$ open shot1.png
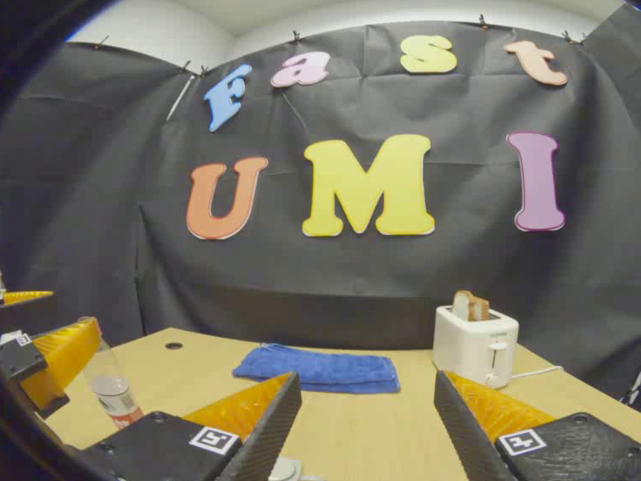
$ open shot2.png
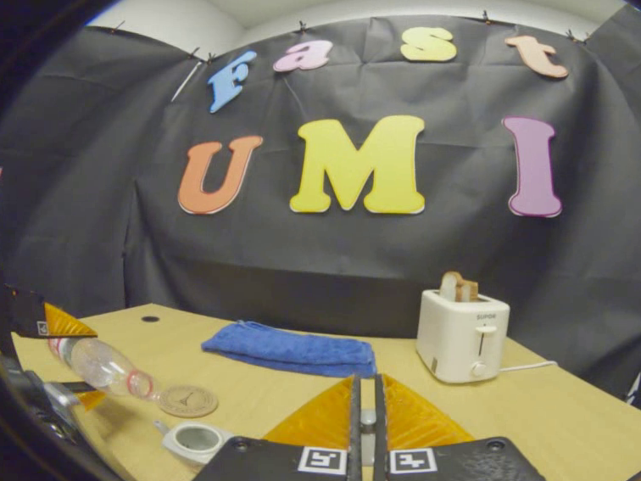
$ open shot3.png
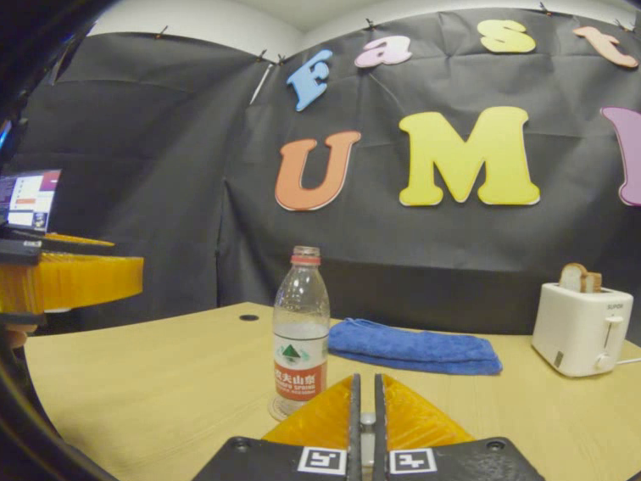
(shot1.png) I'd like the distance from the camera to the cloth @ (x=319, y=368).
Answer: 531 mm from the camera.
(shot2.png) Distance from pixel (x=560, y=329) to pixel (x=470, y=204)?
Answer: About 436 mm, straight-line.
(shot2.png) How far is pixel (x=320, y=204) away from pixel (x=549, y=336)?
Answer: About 712 mm apart.
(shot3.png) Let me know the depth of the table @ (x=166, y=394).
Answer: Looks like 283 mm.
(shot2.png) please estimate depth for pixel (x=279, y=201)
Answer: Estimated at 728 mm.
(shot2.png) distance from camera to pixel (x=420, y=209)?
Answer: About 601 mm from the camera.
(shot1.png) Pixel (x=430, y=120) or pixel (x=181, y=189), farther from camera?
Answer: I'd go with pixel (x=181, y=189).
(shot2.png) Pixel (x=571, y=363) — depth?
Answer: About 406 mm from the camera.
